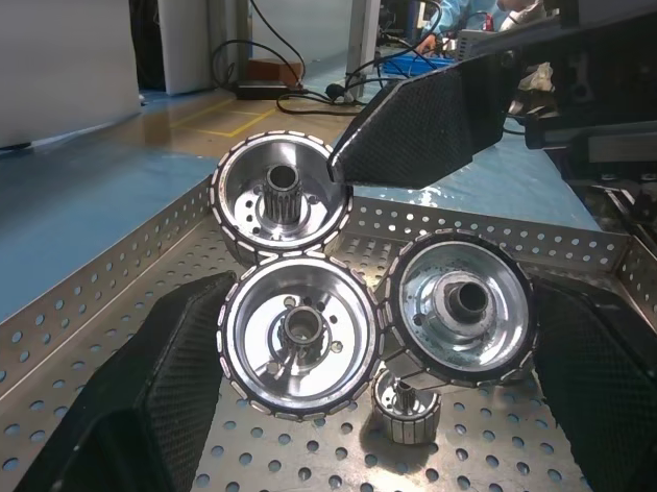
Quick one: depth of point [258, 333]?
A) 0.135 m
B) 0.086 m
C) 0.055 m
B)
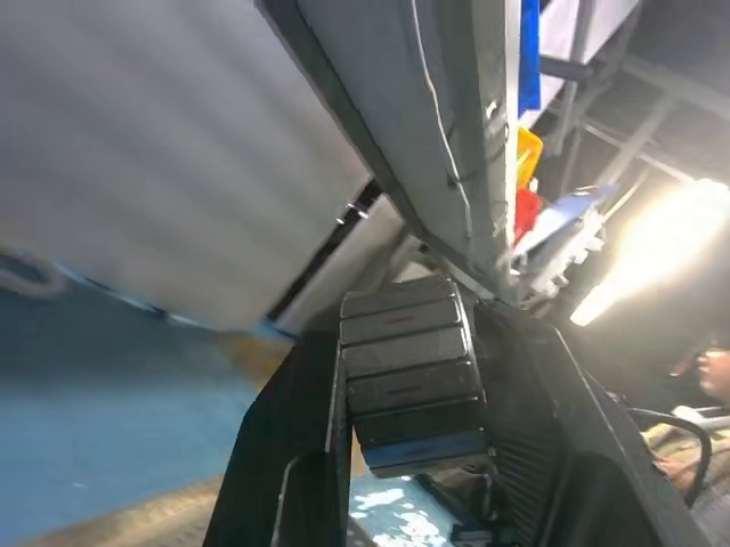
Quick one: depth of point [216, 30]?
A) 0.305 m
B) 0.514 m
B)
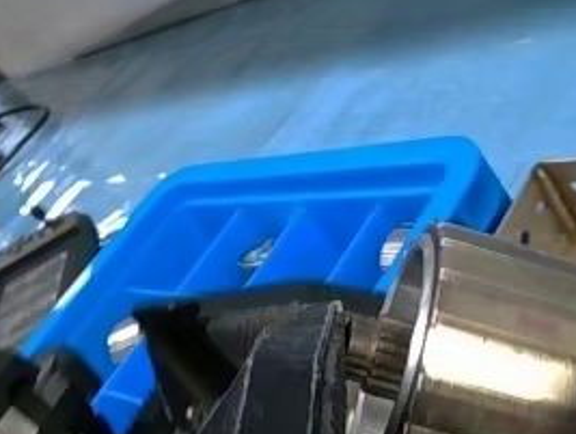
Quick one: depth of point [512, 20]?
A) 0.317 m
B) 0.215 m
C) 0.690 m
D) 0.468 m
D)
